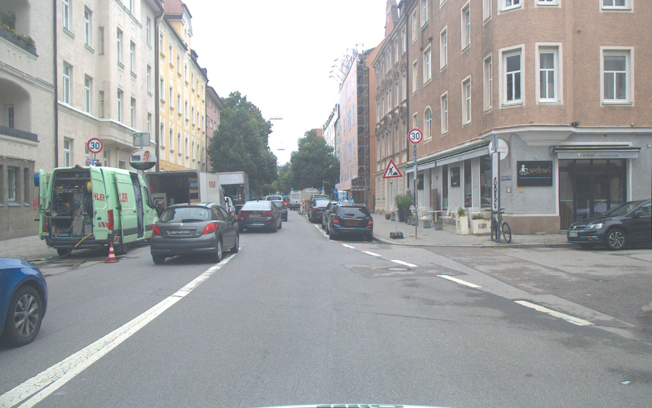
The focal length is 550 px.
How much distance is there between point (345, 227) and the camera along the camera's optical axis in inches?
845

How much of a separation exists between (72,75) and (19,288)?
82.6 feet

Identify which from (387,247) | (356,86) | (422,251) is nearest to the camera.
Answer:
(422,251)

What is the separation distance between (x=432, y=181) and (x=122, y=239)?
20311mm

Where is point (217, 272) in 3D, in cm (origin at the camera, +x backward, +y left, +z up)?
(-1199, 250, -149)

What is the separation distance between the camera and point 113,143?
32834 mm

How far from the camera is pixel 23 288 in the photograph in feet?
19.5

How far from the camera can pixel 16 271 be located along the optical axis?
18.9 ft

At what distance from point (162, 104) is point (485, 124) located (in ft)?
108

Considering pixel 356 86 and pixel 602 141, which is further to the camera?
pixel 356 86

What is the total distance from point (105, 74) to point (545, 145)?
24.4 metres

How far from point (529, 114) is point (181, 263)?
1375cm

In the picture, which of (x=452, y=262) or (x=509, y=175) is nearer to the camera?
(x=452, y=262)

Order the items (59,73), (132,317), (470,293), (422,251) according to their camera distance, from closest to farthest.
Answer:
(132,317) < (470,293) < (422,251) < (59,73)

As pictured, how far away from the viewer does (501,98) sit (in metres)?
21.1

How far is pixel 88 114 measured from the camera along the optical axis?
101ft

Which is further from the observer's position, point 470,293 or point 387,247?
point 387,247

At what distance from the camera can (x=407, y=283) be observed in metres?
10.5

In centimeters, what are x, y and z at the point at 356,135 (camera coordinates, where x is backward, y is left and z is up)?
(-5795, -270, 658)

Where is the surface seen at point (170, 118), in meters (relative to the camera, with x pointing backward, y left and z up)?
(-50.20, 14.74, 7.19)

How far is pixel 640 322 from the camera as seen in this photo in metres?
7.13

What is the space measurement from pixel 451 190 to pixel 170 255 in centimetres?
1830

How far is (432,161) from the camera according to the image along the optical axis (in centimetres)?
3197
